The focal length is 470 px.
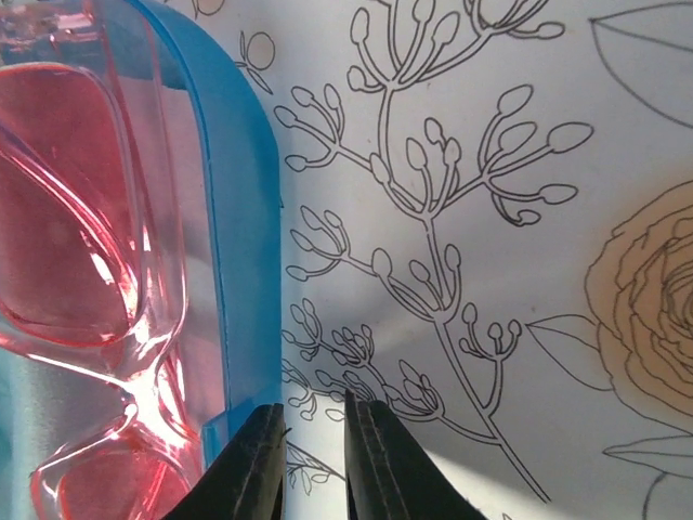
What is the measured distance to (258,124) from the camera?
0.094 meters

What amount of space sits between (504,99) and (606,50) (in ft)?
0.047

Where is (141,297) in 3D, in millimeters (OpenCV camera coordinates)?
(-53, 10, 116)

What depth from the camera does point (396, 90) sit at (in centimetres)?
8.1

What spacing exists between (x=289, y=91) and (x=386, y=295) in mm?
44

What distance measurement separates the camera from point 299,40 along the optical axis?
8.6 centimetres

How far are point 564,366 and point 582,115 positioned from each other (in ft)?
0.132

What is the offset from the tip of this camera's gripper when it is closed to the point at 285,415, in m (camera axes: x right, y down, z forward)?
(-0.010, 0.003, 0.017)

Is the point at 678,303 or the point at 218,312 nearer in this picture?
the point at 678,303

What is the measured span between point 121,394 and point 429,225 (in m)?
0.104

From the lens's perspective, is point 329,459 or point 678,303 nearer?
point 678,303

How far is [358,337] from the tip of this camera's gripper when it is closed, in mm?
20

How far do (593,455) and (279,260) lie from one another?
69mm

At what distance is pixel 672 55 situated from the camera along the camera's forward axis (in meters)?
0.064

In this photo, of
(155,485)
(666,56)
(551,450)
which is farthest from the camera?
(155,485)

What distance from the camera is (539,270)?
0.256 ft

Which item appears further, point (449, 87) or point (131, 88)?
point (131, 88)

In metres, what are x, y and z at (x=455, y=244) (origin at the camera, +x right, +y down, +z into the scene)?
(0.019, -0.003, 0.083)

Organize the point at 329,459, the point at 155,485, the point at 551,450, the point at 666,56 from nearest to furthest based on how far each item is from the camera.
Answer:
the point at 666,56 → the point at 551,450 → the point at 329,459 → the point at 155,485

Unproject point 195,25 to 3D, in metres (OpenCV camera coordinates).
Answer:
(-0.032, -0.049, 0.095)

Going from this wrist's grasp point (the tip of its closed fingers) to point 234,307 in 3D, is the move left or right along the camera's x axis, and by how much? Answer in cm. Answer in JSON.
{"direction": "left", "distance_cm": 1.9}

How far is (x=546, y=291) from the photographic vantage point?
7.8cm

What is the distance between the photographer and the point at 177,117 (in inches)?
3.72

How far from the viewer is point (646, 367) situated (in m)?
0.075

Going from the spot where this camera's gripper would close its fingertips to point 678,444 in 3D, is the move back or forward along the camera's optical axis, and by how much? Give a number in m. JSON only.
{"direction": "back", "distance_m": 0.019}

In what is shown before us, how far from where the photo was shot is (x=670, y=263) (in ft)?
0.229

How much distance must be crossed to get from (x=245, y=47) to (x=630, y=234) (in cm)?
7.6
